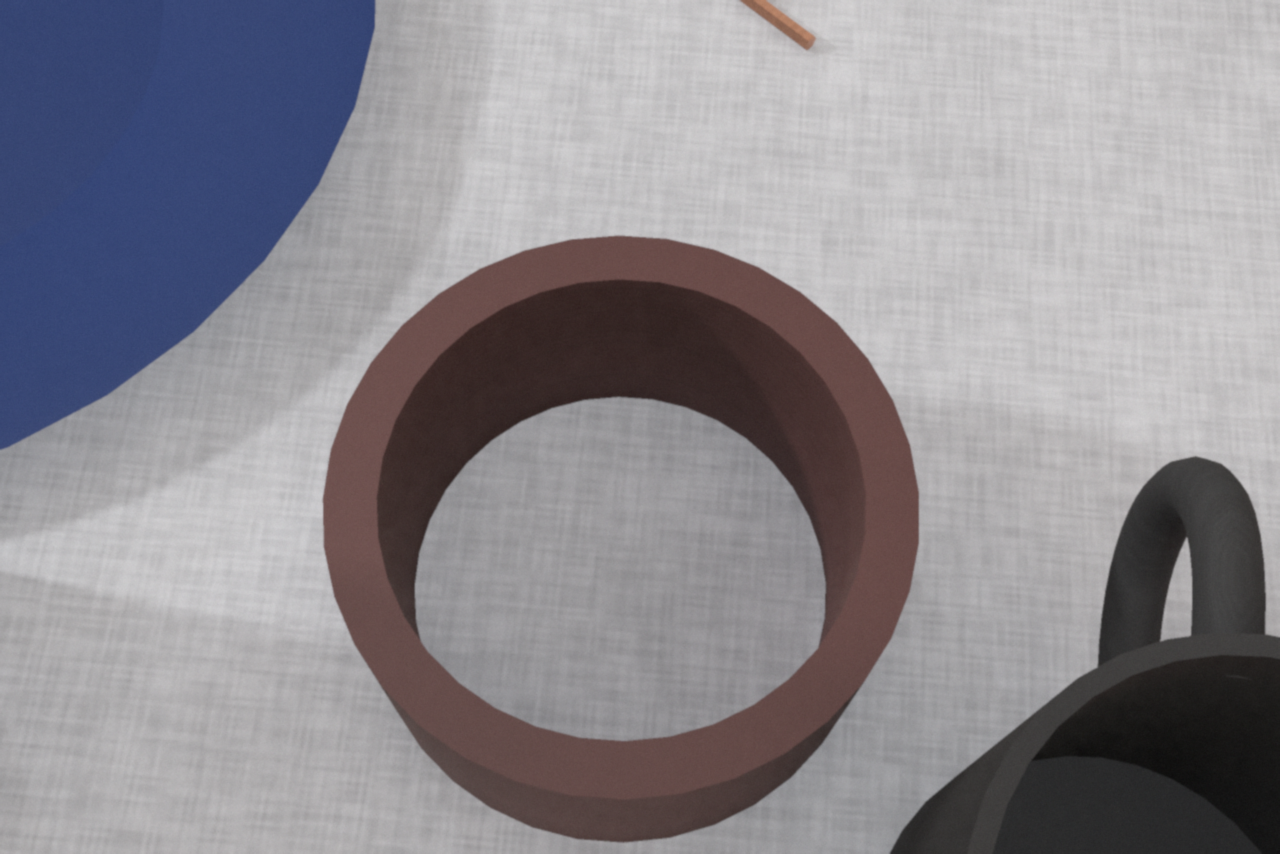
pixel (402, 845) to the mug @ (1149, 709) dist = 0.13 m
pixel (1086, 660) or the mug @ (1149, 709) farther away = Pixel (1086, 660)
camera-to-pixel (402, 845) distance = 0.26 m
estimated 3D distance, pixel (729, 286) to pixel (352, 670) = 0.10 m
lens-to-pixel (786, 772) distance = 0.25 m
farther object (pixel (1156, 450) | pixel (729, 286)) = Pixel (1156, 450)
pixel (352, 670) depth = 0.27 m
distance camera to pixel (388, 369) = 0.24 m
